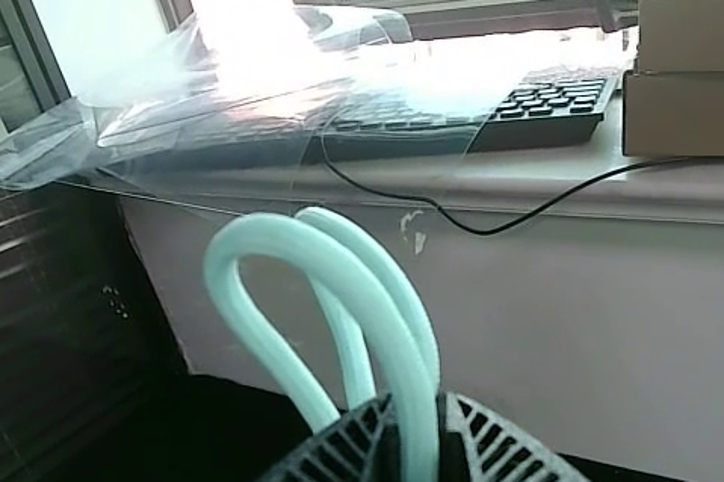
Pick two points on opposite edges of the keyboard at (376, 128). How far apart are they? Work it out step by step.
Real span ≈ 29.8 cm
Opposite edges: (180, 148), (604, 106)
Apparent span = sqrt((604 - 180)^2 + (148 - 106)^2) = 426 px
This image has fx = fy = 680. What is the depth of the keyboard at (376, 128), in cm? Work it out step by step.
Depth = focal length * real span / apparent span = 680 * 29.8 / 426 = 47.6 cm
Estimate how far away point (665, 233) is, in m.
0.41
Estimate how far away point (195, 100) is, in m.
0.56
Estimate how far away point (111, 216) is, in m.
0.67
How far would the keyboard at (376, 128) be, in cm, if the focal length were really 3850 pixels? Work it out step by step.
Depth = focal length * real span / apparent span = 3850 * 29.8 / 426 = 269.3 cm
